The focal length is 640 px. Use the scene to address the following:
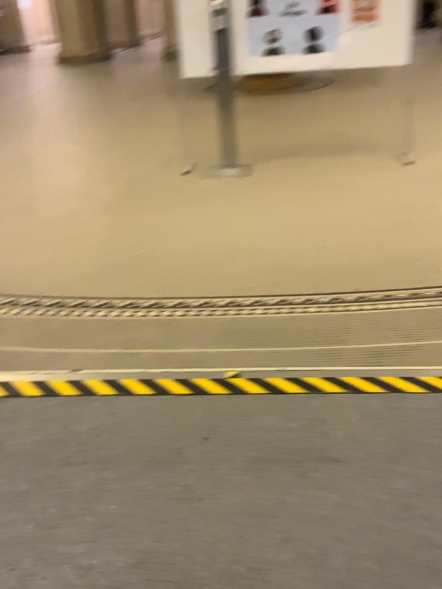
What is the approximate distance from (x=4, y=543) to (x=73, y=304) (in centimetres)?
150

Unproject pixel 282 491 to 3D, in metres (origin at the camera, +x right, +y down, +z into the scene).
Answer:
(0.18, 0.57, 1.88)

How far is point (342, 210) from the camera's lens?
165 inches

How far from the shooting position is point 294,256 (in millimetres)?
3518

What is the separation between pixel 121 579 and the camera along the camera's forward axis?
1.64 metres

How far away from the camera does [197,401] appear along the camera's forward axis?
2.33m

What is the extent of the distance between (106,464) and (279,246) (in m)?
1.93

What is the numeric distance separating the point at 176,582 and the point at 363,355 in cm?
124

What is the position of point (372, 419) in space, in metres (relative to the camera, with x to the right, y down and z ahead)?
(0.51, 0.42, 2.16)

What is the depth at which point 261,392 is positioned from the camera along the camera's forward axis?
2356mm

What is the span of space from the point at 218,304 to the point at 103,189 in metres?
2.25

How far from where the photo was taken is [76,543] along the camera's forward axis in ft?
5.77

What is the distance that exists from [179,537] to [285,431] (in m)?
0.55

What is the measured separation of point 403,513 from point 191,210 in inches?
116

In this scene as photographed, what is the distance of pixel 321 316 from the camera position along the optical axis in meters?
2.86

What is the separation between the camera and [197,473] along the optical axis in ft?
6.49

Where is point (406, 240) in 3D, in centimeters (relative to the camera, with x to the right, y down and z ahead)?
(105, -30, 362)

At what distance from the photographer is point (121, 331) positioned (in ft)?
9.37
